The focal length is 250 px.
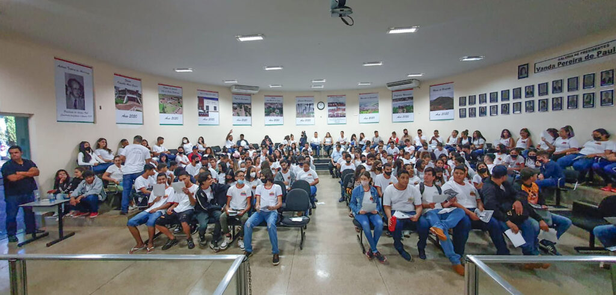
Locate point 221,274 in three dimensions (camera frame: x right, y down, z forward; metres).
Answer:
(-0.99, 1.46, 2.81)

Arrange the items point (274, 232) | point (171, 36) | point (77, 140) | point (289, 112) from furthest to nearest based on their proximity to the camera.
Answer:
1. point (289, 112)
2. point (77, 140)
3. point (171, 36)
4. point (274, 232)

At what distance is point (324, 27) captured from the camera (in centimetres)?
548

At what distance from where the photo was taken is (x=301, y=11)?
15.4 feet

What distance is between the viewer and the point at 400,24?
17.8 feet

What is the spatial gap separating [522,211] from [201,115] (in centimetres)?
1203

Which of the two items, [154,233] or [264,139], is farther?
[264,139]

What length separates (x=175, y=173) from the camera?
4961mm

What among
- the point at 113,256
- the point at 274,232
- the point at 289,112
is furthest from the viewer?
the point at 289,112

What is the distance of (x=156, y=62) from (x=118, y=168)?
149 inches

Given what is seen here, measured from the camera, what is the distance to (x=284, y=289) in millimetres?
2986

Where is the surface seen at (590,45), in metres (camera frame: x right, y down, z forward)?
(7.44, -2.68, 6.46)

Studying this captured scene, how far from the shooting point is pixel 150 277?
128 inches

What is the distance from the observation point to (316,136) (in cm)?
1371

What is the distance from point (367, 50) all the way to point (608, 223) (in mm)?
5967

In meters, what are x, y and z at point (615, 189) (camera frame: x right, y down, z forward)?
(5.80, 0.80, 4.63)

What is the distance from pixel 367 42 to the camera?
6.52 metres

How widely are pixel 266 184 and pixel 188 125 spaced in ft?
28.3

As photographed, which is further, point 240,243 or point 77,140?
point 77,140

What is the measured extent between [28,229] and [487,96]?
45.6ft

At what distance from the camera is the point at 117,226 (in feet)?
17.4

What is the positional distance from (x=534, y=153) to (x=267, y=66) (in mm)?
8182

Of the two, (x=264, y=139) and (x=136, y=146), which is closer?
(x=136, y=146)
